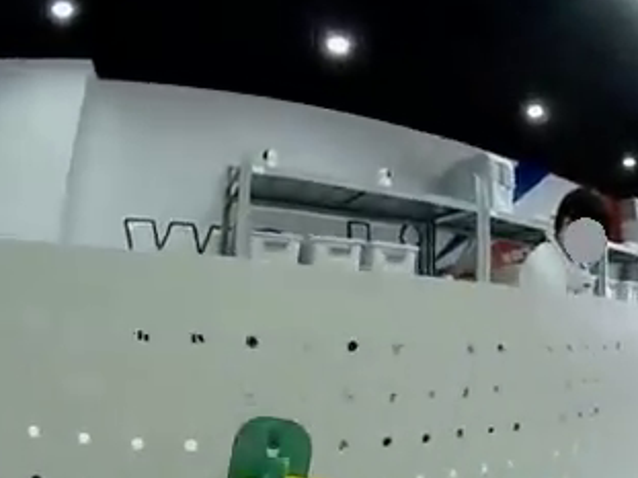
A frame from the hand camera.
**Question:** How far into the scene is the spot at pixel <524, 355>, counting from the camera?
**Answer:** roughly 0.255 meters

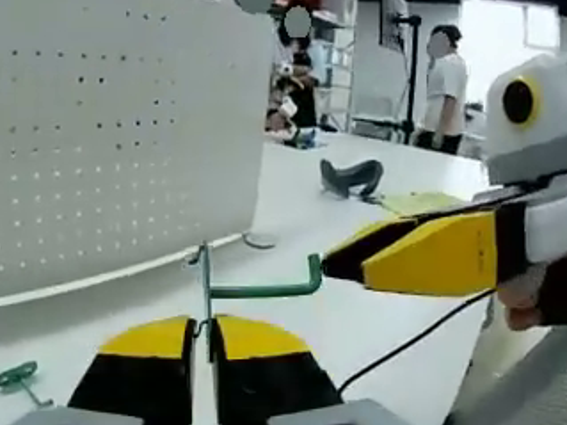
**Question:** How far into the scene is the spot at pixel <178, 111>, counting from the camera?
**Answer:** roughly 0.455 meters

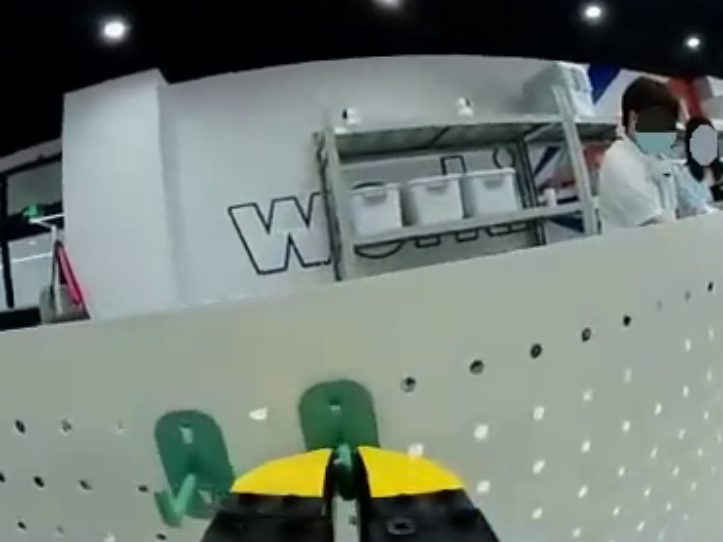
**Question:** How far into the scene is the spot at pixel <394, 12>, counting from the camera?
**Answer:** roughly 2.564 meters

